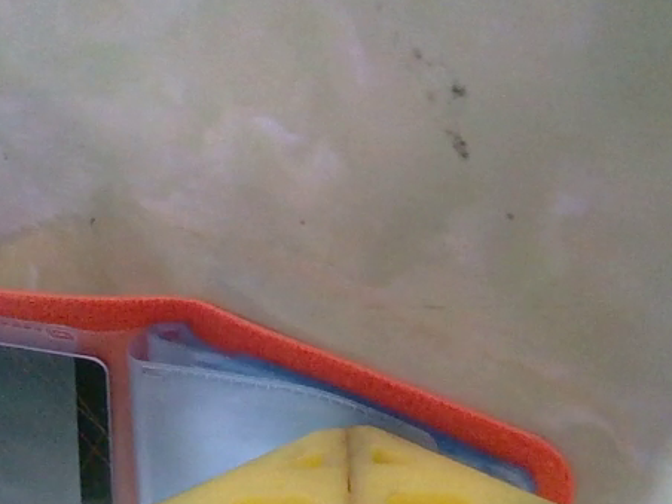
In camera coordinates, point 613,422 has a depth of 3.1 inches.
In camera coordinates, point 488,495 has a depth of 2.7 inches.
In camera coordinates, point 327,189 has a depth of 3.5 inches.
